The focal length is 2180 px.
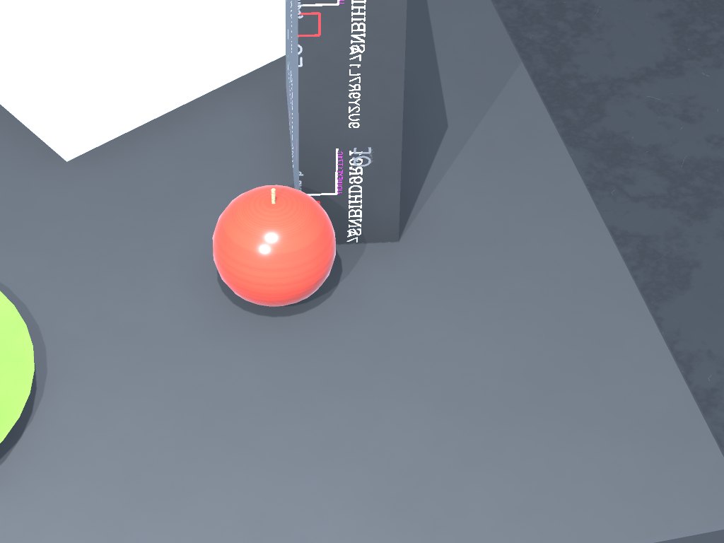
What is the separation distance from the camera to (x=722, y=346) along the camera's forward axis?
253.0 centimetres

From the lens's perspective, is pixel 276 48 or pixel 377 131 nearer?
pixel 377 131

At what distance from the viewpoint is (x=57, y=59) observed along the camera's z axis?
1.381 m

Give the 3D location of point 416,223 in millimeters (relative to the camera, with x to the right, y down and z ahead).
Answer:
(35, -31, 1396)

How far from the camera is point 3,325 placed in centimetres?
129.2

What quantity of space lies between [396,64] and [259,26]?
22.8 centimetres

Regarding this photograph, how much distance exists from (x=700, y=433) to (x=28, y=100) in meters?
0.497

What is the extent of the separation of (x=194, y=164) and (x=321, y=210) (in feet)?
0.496

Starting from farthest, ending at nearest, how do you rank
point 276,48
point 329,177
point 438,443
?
point 276,48, point 329,177, point 438,443

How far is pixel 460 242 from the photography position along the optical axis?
138.3cm

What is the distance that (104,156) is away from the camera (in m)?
1.441

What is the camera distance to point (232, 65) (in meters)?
1.495

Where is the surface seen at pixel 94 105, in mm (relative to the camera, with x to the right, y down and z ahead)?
(-175, -108, 1425)

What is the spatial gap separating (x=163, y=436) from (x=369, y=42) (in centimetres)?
25.8

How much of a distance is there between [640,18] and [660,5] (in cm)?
4.3

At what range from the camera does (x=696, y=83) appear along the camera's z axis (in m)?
2.899

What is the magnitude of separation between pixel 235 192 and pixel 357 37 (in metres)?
0.186

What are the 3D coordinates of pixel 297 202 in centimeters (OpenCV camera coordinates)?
(-3.9, -4.1, 130.6)

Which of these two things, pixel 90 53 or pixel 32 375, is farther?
pixel 90 53

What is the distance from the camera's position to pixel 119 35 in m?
1.406

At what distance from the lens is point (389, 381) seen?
129.1 cm

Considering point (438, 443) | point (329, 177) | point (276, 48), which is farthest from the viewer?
point (276, 48)
